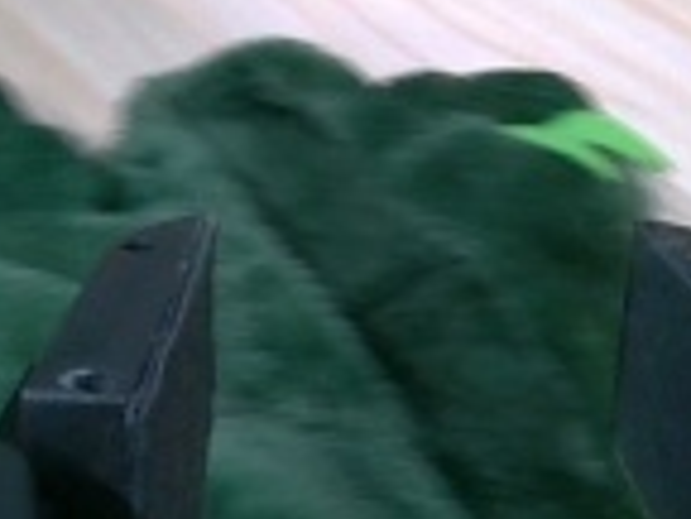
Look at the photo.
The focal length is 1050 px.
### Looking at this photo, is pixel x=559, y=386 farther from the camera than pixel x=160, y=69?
no

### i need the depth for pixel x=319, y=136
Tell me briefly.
It's roughly 0.195 m from the lens.

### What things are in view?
Two dark gripper fingers, a dark green fuzzy cloth-like item, a bright green piece at its edge, and a pale wood-like surface.

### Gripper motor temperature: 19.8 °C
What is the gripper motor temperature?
19.8 °C

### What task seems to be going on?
The gripper seems to be reaching to grasp the soft material in front of it.

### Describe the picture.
A blurry close-up shows a rumpled, dark green fuzzy item with a bright green piece at its edge, on a pale wood-like surface between two dark gripper fingers.

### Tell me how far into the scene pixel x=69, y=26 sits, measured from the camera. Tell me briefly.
0.267 m.

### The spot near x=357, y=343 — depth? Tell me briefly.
The depth is 0.175 m.

